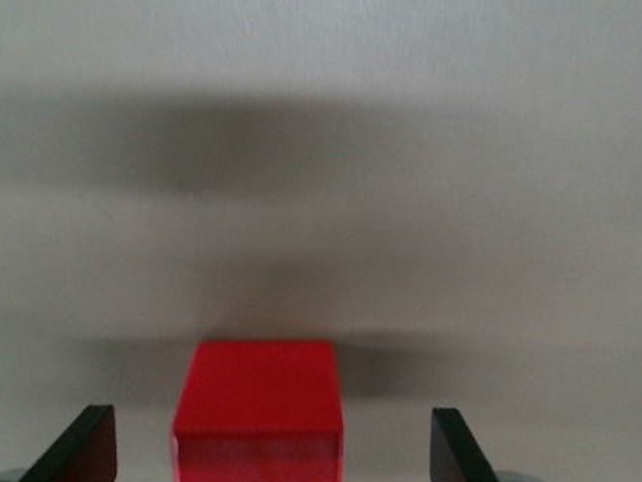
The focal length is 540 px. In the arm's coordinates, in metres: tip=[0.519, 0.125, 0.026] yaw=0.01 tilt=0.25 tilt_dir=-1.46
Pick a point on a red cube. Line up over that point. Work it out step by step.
Red cube: pixel (258, 431)
Spot straight below the gripper: (275, 419)
Gap right in the image: about -0.004 m
Gap up in the image: about 0.014 m, after correcting for the viewing angle (in raw pixels, the point is below the landing spot)
Image right, in the arm's axes = (cos(yaw), sin(yaw)) = (cos(0.01), sin(0.01)) = (1.000, 0.010)
Image up, in the arm's axes = (-sin(yaw), cos(yaw)) = (-0.010, 1.000)
Move = gap right * image right + gap up * image up = -0.004 * (1.000, 0.010) + 0.014 * (-0.010, 1.000) = (-0.004, 0.014) m
New position = tip + move = (0.519, 0.125) + (-0.004, 0.014) = (0.515, 0.139) m
Length of the move = sqrt((-0.004)^2 + 0.014^2) = 0.015 m
Lined up before the move (within 0.02 m)? 0.015 < 0.02, so yes
